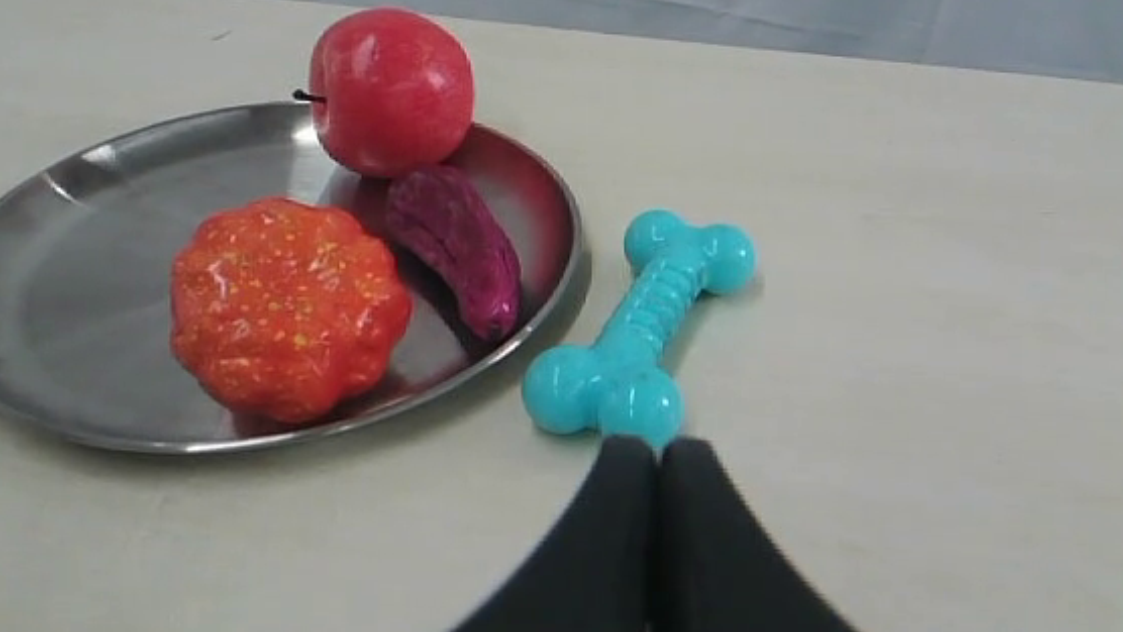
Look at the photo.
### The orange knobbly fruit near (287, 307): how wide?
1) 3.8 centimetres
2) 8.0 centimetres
2

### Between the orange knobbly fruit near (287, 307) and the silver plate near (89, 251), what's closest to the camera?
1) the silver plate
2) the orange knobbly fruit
2

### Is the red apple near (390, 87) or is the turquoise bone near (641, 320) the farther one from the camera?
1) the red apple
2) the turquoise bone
1

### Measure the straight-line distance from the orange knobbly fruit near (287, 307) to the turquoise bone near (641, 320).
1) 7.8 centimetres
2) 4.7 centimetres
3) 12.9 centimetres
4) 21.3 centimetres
3

